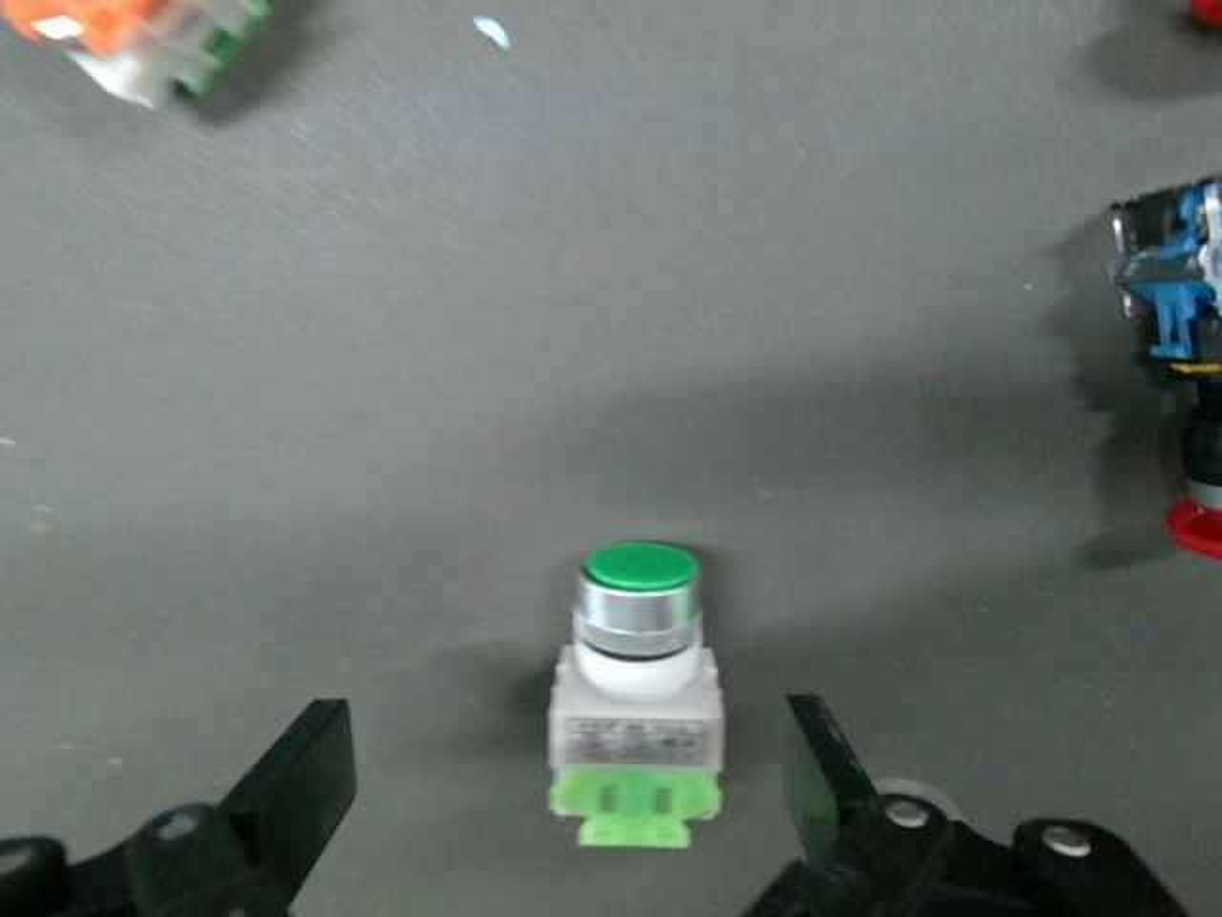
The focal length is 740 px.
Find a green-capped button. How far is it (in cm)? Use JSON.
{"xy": [631, 564], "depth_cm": 16.3}
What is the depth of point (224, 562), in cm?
17.9
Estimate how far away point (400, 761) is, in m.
0.192
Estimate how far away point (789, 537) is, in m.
0.174
